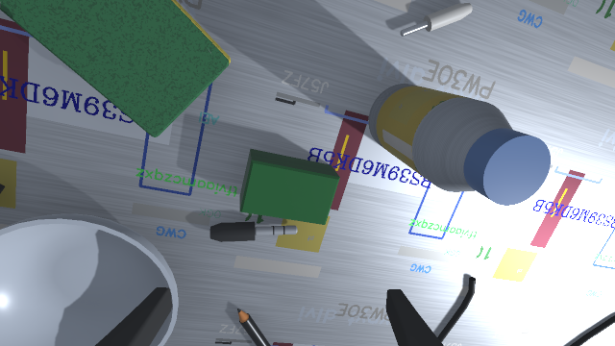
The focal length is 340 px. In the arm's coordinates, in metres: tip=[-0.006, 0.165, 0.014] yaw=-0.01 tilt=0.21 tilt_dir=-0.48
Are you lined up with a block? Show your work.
Block: pixel (287, 187)
Spot straight below the gripper: (262, 192)
Offset right in the picture ≈ 0.016 m
Offset up in the picture ≈ 0.002 m
Picture right, in the arm's axes = (cos(yaw), sin(yaw)) = (cos(-0.01), sin(-0.01)) = (1.000, -0.010)
Picture up, in the arm's axes = (-sin(yaw), cos(yaw)) = (0.010, 1.000)
Move = offset right × picture right + offset up × picture up = 0.016 × (1.000, -0.010) + 0.002 × (0.010, 1.000) = (0.016, 0.002) m
New position = tip + move = (-0.006, 0.165) + (0.016, 0.002) = (0.010, 0.167) m
Distance to move = √(0.016² + 0.002²) = 0.016 m
Lined up (within 0.02 m)? 0.016 < 0.02, so yes
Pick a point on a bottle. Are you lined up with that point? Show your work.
Bottle: pixel (458, 143)
Spot straight below the gripper: (262, 192)
Offset right in the picture ≈ 0.084 m
Offset up in the picture ≈ 0.045 m
Picture right, in the arm's axes = (cos(yaw), sin(yaw)) = (cos(-0.01), sin(-0.01)) = (1.000, -0.010)
Picture up, in the arm's axes = (-sin(yaw), cos(yaw)) = (0.010, 1.000)
Move = offset right × picture right + offset up × picture up = 0.084 × (1.000, -0.010) + 0.045 × (0.010, 1.000) = (0.084, 0.044) m
New position = tip + move = (-0.006, 0.165) + (0.084, 0.044) = (0.078, 0.209) m
Distance to move = √(0.084² + 0.044²) = 0.095 m
Lined up (within 0.02 m)? 0.095 ≥ 0.02, so no
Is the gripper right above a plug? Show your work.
Plug: pixel (246, 231)
Spot straight below the gripper: (262, 192)
Offset right in the picture ≈ -0.012 m
Offset up in the picture ≈ -0.034 m
Picture right, in the arm's axes = (cos(yaw), sin(yaw)) = (cos(-0.01), sin(-0.01)) = (1.000, -0.010)
Picture up, in the arm's axes = (-sin(yaw), cos(yaw)) = (0.010, 1.000)
Move = offset right × picture right + offset up × picture up = -0.012 × (1.000, -0.010) + (-0.034) × (0.010, 1.000) = (-0.012, -0.034) m
New position = tip + move = (-0.006, 0.165) + (-0.012, -0.034) = (-0.018, 0.131) m
Distance to move = √((-0.012)² + (-0.034)²) = 0.036 m
Lined up (within 0.02 m)? 0.036 ≥ 0.02, so no
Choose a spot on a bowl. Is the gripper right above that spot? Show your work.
Bowl: pixel (76, 280)
Spot straight below the gripper: (262, 192)
Offset right in the picture ≈ -0.126 m
Offset up in the picture ≈ -0.065 m
Picture right, in the arm's axes = (cos(yaw), sin(yaw)) = (cos(-0.01), sin(-0.01)) = (1.000, -0.010)
Picture up, in the arm's axes = (-sin(yaw), cos(yaw)) = (0.010, 1.000)
Move = offset right × picture right + offset up × picture up = -0.126 × (1.000, -0.010) + (-0.065) × (0.010, 1.000) = (-0.127, -0.064) m
New position = tip + move = (-0.006, 0.165) + (-0.127, -0.064) = (-0.133, 0.101) m
Distance to move = √((-0.127)² + (-0.064)²) = 0.142 m
Lined up (within 0.02 m)? 0.142 ≥ 0.02, so no
